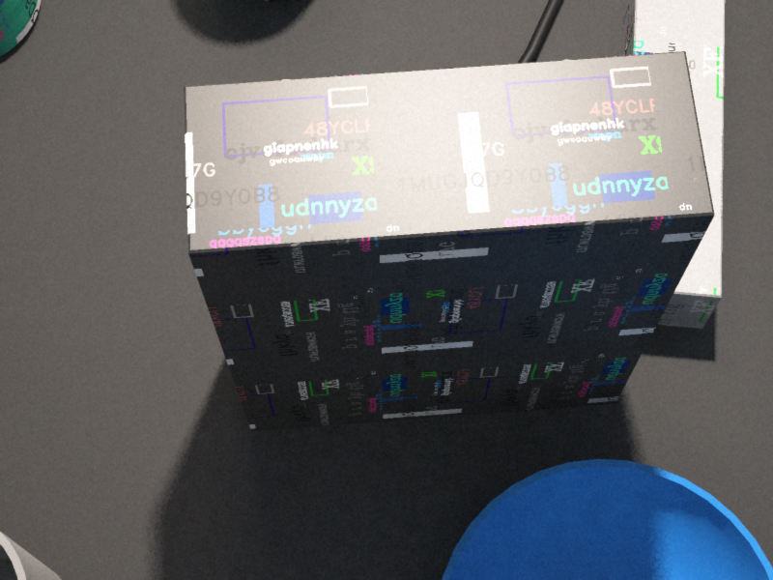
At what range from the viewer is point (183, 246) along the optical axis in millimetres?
672

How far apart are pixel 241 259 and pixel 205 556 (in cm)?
21.6

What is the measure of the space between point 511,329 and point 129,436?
0.666 ft

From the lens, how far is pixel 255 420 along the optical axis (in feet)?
2.04

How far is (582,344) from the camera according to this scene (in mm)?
557

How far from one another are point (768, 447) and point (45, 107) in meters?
0.39

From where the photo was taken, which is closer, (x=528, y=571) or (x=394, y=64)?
(x=528, y=571)

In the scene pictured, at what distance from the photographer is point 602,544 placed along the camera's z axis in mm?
612

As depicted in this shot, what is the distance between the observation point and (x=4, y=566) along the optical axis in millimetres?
613

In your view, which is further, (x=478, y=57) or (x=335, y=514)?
(x=478, y=57)

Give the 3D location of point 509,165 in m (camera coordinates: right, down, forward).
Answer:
(0.040, -0.040, 0.450)

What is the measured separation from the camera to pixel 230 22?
71.7 cm

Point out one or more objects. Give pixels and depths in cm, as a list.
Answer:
- box [443, 234]: 44.2 cm

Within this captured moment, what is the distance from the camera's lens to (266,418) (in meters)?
0.62

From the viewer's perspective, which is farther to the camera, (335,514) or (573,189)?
(335,514)

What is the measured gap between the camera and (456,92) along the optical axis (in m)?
0.46

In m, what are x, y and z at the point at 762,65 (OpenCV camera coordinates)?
(0.191, -0.114, 0.707)

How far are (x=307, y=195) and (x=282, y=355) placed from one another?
110mm
